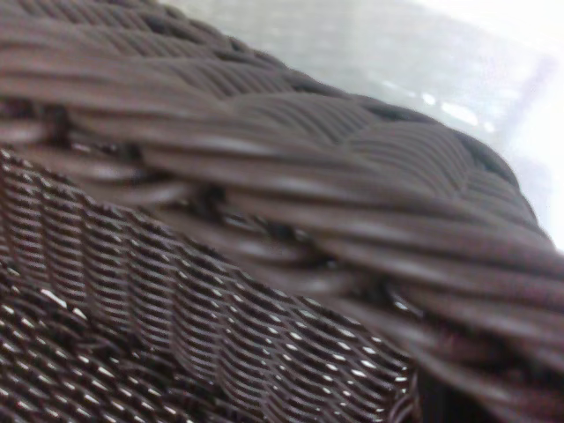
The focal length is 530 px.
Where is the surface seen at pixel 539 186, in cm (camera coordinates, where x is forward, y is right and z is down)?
(18.7, 9.1, -1.0)

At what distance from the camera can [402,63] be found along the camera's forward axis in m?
0.19

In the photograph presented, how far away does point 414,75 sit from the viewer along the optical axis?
191mm

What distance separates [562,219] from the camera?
0.19 metres

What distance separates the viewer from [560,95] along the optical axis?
0.580 ft

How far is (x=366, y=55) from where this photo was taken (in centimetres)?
19.5

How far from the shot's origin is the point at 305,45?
0.664 feet

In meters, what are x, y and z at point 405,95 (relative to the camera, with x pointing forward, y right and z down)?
(0.194, 0.046, -0.044)

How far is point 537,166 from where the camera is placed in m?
0.19

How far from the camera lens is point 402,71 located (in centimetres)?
19.2

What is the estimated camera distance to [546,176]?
186 mm

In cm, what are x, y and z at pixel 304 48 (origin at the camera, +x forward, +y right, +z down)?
(20.3, 1.0, -6.3)
